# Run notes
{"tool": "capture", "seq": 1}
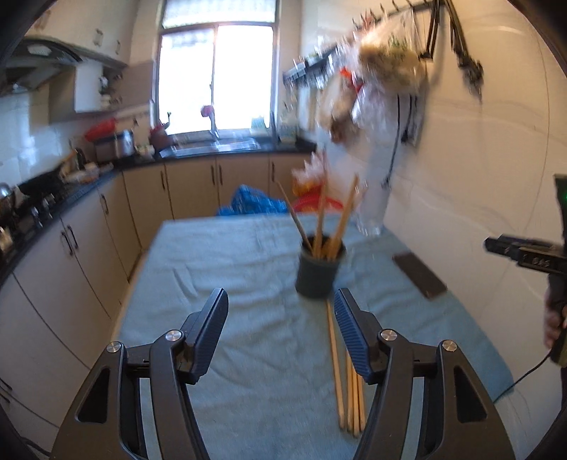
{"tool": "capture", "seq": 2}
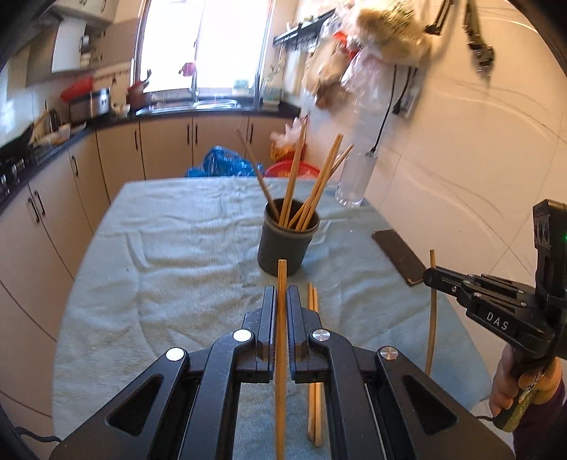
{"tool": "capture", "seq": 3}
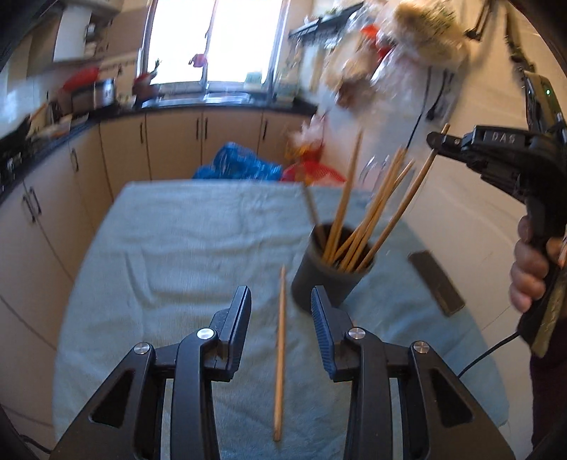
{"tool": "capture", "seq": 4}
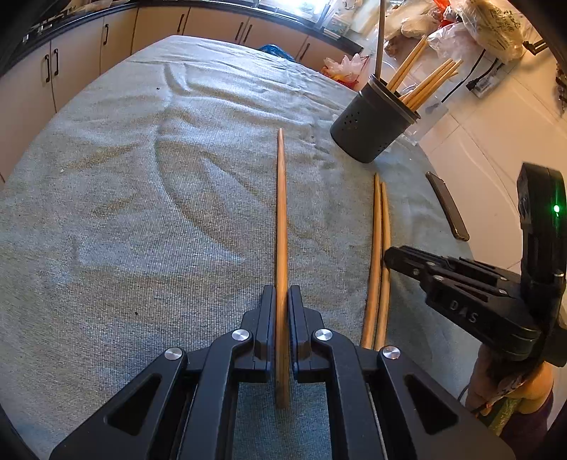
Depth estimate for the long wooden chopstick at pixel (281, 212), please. Approximately 16.1 cm
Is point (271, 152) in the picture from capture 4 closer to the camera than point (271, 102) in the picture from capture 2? Yes
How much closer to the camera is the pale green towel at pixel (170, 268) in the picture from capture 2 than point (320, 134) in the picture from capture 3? 78.8 cm
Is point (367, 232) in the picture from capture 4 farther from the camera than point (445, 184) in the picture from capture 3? No
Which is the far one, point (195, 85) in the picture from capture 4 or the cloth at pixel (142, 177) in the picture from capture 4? Point (195, 85) in the picture from capture 4
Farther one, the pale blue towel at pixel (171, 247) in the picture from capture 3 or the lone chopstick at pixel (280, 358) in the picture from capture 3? The pale blue towel
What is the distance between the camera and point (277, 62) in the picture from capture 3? Approximately 133.8 cm
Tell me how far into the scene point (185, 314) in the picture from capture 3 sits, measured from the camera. Approximately 24.0 cm
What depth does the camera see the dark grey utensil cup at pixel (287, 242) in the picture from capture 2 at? Approximately 29.6 cm
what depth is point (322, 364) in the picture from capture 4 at Approximately 6.6 cm
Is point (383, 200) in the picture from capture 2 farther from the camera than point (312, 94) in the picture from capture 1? No
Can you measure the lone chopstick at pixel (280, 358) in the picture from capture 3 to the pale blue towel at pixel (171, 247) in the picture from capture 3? Approximately 23.1 cm
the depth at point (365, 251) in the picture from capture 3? Approximately 24.9 cm
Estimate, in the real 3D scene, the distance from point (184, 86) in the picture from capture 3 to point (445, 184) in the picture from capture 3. Approximately 187.6 cm
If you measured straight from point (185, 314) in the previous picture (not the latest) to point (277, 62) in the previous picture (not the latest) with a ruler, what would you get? Approximately 185.6 cm
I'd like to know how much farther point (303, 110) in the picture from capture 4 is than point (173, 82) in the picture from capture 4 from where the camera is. Approximately 7.6 cm
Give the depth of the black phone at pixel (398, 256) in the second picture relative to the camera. Approximately 42.7 cm
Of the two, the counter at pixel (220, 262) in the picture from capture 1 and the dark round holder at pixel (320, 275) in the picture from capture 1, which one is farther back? The counter
